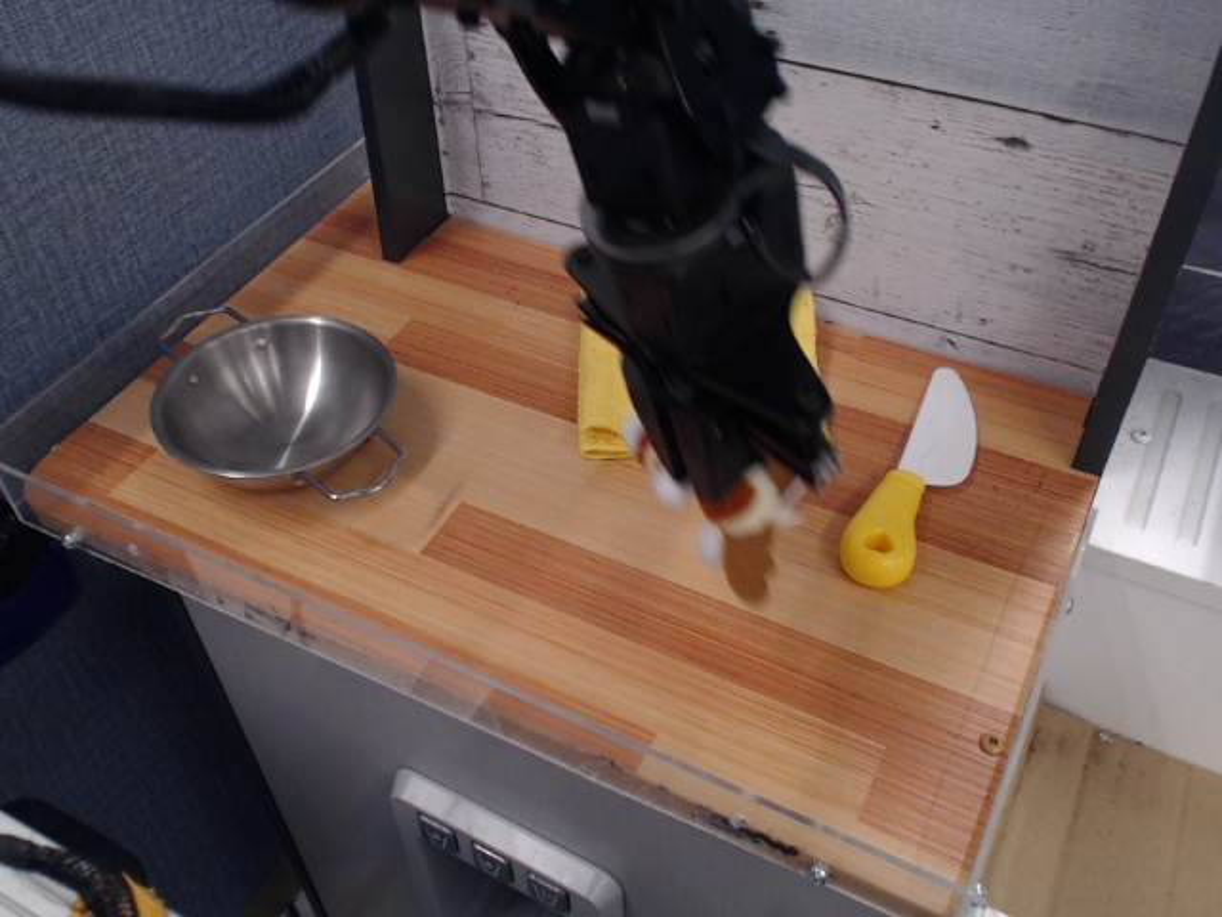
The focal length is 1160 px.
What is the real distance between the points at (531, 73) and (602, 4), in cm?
5.2
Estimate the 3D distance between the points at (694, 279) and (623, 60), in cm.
5.5
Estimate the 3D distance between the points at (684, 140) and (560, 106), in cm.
2.9
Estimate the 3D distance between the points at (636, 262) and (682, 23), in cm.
6.2
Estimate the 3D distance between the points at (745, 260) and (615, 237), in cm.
3.9
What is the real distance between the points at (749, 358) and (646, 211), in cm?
5.4
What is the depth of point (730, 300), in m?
0.302
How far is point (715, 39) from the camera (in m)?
0.246
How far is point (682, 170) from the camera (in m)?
0.263
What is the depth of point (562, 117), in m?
0.263
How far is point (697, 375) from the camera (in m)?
0.308
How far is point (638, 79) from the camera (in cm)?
25.7
